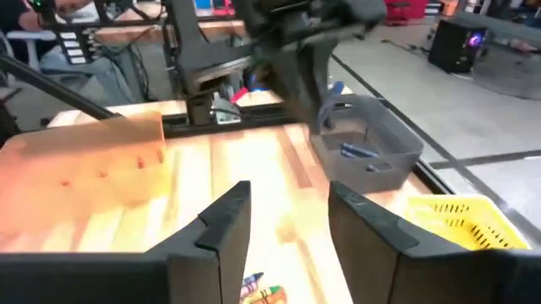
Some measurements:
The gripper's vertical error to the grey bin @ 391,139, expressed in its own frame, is 10 cm down.
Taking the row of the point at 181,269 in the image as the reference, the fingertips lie above it.
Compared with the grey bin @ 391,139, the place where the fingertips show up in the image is lower.
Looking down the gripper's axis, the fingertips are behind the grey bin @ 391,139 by 38 cm.
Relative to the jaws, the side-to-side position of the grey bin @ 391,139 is 21 cm to the right.
